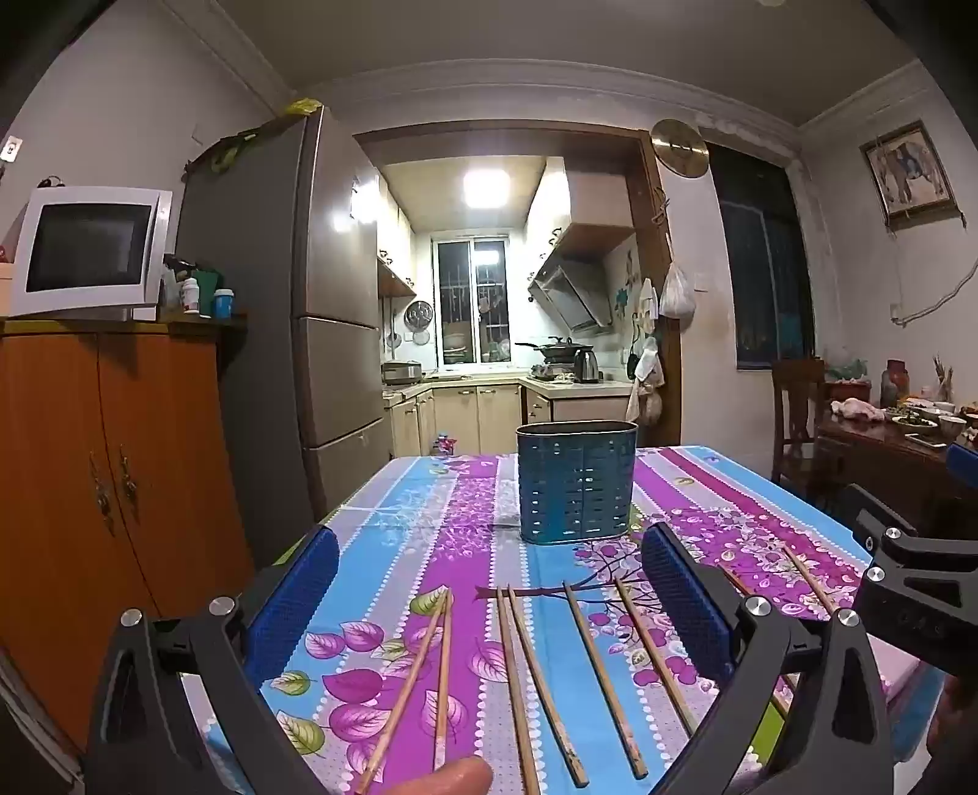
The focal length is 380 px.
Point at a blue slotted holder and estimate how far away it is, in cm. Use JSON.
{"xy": [575, 484], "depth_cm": 44.1}
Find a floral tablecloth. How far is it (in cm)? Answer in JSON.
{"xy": [391, 537], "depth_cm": 48.8}
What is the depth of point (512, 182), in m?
2.53
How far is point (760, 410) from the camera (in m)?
1.63
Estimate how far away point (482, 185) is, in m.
2.57
